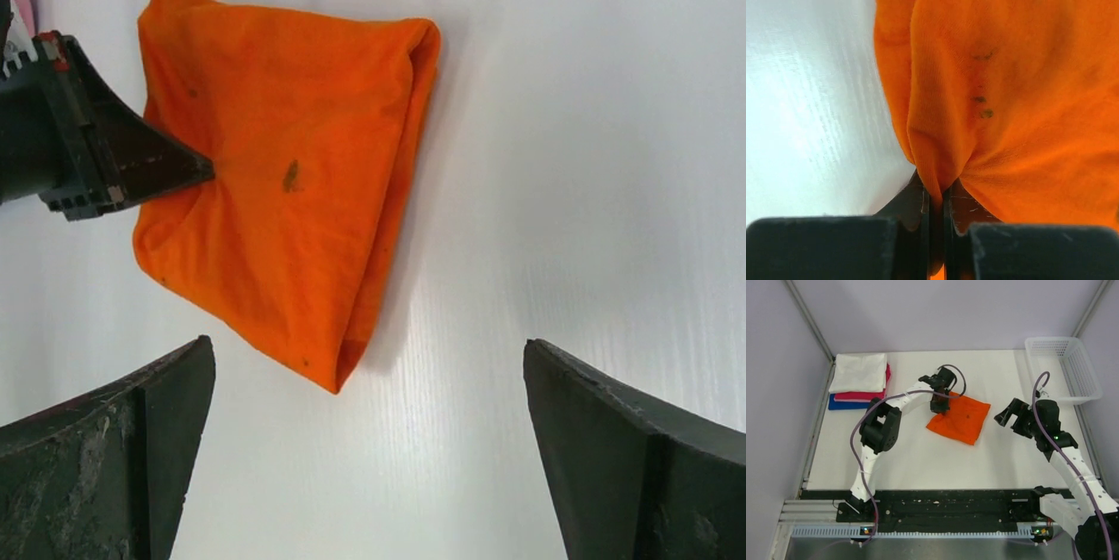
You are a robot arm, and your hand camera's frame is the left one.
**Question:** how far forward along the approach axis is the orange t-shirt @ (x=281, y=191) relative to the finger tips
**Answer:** 6.4in

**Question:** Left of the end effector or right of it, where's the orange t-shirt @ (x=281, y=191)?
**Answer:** left

